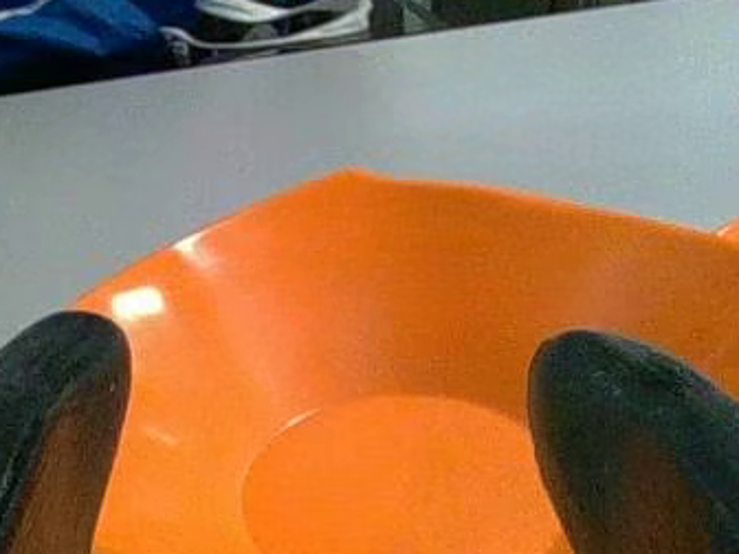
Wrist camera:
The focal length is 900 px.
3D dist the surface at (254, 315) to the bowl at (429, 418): 2.6 inches
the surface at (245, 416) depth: 10.7 inches
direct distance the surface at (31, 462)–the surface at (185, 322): 8.3 inches
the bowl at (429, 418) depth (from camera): 10.8 inches
